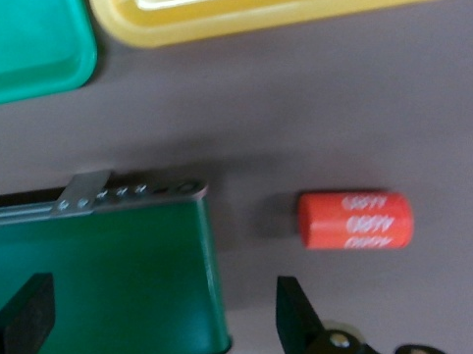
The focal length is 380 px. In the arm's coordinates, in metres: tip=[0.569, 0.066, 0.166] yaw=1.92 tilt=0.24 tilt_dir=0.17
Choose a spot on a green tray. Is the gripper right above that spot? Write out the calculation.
Green tray: pixel (9, 38)
Where the gripper would land: (187, 148)
Gap right in the image ≈ -0.138 m
Gap up in the image ≈ 0.092 m
Image right, in the arm's axes = (cos(yaw), sin(yaw)) = (cos(1.92), sin(1.92)) = (-0.342, 0.940)
Image up, in the arm's axes = (-sin(yaw), cos(yaw)) = (-0.940, -0.342)
Move = gap right * image right + gap up * image up = -0.138 * (-0.342, 0.940) + 0.092 * (-0.940, -0.342) = (-0.039, -0.161) m
Goal = tip + move = (0.569, 0.066) + (-0.039, -0.161) = (0.530, -0.095) m
Distance to move = sqrt((-0.039)^2 + (-0.161)^2) = 0.166 m
Lined up (within 0.02 m)? 0.166 >= 0.02, so no
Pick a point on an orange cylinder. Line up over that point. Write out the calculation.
Orange cylinder: pixel (351, 220)
Where the gripper would land: (187, 148)
Gap right in the image ≈ 0.132 m
Gap up in the image ≈ -0.047 m
Image right, in the arm's axes = (cos(yaw), sin(yaw)) = (cos(1.92), sin(1.92)) = (-0.342, 0.940)
Image up, in the arm's axes = (-sin(yaw), cos(yaw)) = (-0.940, -0.342)
Move = gap right * image right + gap up * image up = 0.132 * (-0.342, 0.940) + (-0.047) * (-0.940, -0.342) = (-0.001, 0.140) m
Goal = tip + move = (0.569, 0.066) + (-0.001, 0.140) = (0.568, 0.206) m
Distance to move = sqrt((-0.001)^2 + 0.140^2) = 0.140 m
Lined up to begin with (within 0.02 m)? 0.140 >= 0.02, so no
